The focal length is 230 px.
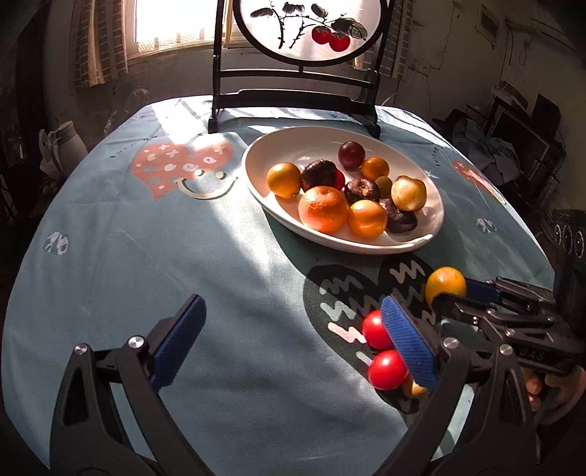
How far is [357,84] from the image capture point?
409 mm

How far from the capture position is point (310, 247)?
21.1 cm

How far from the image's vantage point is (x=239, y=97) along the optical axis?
39.4 cm

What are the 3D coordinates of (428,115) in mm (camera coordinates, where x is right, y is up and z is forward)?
(828, 714, 1062)

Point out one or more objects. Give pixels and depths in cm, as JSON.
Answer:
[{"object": "white oval plate", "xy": [278, 142], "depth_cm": 30.7}, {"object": "black-framed round screen", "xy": [299, 52], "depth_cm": 34.7}]

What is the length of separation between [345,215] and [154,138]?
352 millimetres

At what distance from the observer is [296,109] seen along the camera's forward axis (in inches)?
19.52

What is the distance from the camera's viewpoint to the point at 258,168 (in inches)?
10.36

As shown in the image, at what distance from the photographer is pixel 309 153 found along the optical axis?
32.4 centimetres

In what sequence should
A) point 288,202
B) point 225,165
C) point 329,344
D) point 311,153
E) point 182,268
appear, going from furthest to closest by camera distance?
point 311,153 → point 225,165 → point 288,202 → point 182,268 → point 329,344

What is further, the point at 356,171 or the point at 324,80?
the point at 324,80

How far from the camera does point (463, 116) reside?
843 millimetres

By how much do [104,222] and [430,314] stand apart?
357 mm

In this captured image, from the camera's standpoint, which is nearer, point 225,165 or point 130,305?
point 130,305

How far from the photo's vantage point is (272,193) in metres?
0.25

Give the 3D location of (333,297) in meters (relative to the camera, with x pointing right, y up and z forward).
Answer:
(0.033, -0.053, 0.176)

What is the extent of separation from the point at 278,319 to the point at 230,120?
0.40 m

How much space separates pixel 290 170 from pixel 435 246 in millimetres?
193
